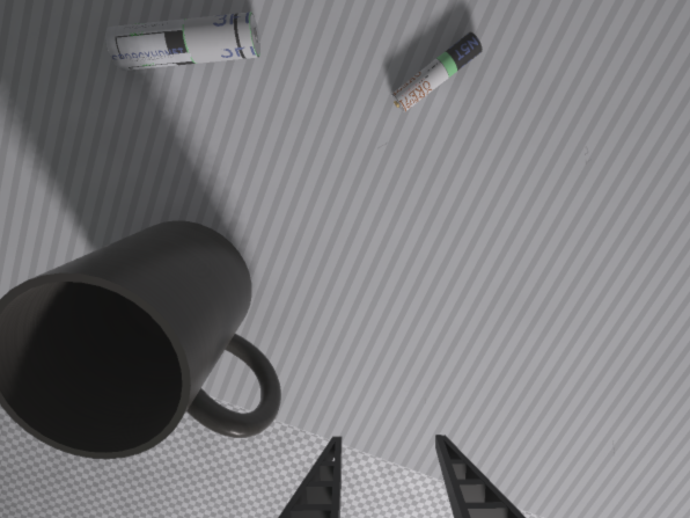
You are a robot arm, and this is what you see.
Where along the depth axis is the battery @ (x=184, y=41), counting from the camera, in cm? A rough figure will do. Depth: 18cm.
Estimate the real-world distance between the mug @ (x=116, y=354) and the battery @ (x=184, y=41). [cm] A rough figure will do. Around 15cm.
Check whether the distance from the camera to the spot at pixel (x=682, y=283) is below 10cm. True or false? False.
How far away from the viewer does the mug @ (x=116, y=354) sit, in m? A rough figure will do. The camera is 0.21m from the mug @ (x=116, y=354).
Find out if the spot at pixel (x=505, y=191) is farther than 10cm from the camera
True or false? True.
